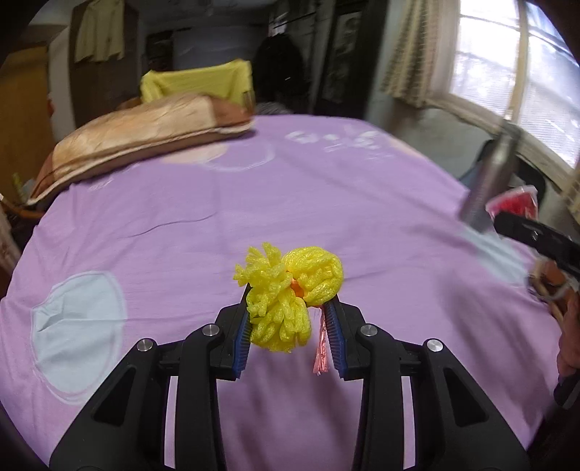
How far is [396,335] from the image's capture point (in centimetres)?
16.8

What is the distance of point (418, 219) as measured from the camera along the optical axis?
29.8 cm

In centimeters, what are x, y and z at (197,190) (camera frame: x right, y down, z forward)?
(-14.0, -6.2, 31.0)

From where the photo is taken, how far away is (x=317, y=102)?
189.7cm

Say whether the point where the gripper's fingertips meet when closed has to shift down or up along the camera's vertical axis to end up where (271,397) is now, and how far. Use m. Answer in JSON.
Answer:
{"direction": "down", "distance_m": 0.082}

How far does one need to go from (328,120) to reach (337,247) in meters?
0.57

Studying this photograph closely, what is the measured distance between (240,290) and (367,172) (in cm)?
32.8

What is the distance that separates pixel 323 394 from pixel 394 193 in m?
0.33

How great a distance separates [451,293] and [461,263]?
66 millimetres

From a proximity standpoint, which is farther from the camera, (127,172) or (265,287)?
(127,172)

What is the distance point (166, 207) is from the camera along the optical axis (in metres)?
0.28

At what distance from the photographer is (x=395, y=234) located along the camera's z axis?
27.1cm

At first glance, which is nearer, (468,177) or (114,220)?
(114,220)

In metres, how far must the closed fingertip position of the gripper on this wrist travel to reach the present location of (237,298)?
0.08

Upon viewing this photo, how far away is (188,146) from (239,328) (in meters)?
0.47

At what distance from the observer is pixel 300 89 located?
6.678 feet

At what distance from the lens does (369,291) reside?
0.20 meters

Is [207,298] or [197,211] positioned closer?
[207,298]

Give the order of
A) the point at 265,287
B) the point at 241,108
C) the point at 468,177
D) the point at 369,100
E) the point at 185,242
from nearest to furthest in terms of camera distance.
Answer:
the point at 265,287
the point at 185,242
the point at 241,108
the point at 468,177
the point at 369,100

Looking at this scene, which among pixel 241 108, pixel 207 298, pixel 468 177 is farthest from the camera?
pixel 468 177

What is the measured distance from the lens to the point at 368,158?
1.512ft

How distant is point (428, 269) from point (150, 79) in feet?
4.15

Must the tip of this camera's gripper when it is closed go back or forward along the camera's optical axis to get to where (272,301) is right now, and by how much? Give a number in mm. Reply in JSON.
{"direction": "back", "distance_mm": 42}

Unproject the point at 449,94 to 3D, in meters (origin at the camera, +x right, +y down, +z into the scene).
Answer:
(0.987, -0.855, 0.928)

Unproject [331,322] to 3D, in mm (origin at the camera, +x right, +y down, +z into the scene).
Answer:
(17, 37, 85)

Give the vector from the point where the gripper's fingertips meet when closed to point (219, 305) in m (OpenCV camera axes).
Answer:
(-0.062, 0.029, 0.049)

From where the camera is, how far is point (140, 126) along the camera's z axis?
36.1 cm
